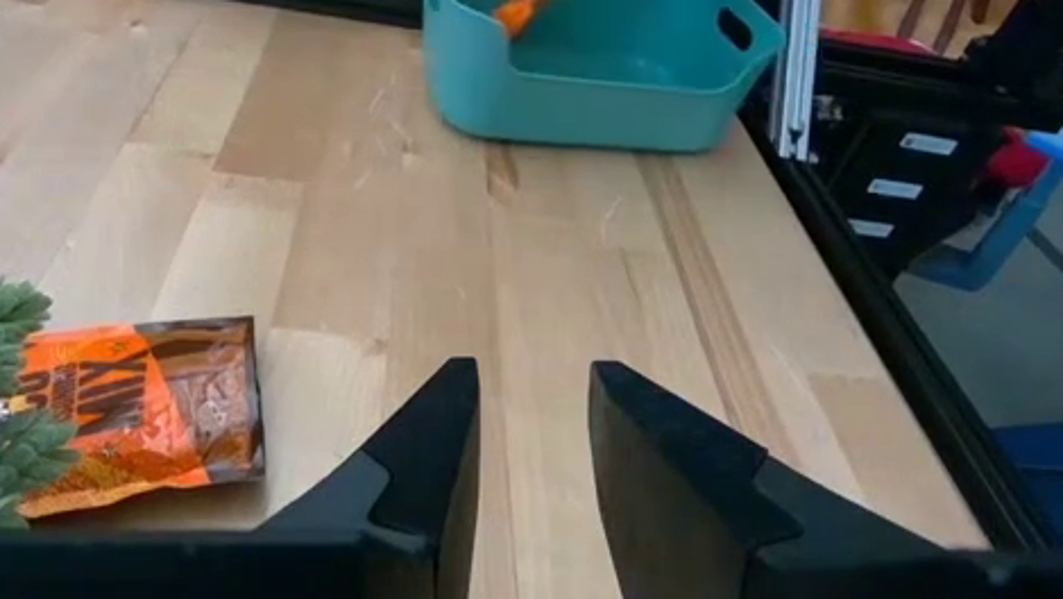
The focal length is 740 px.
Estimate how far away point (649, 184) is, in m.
0.426
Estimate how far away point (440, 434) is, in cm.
7.8
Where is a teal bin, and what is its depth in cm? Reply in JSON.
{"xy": [590, 41], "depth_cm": 52.4}
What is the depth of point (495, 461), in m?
0.266
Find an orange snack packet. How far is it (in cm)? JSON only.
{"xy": [141, 414], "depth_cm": 23.5}
